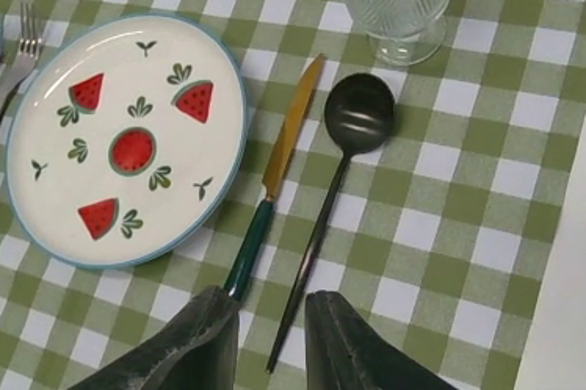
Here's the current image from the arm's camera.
Left/right offset of the plate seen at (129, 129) with respect to the end effector?
[1] 4.5 in right
[2] 4.5 in left
[2] 4.5 in left
How far ahead of your fingertips is the plate, counting only the way the gripper faces?
[1] 67.4 in
[2] 36.9 in
[3] 20.2 in
[4] 11.1 in
[4] 11.1 in
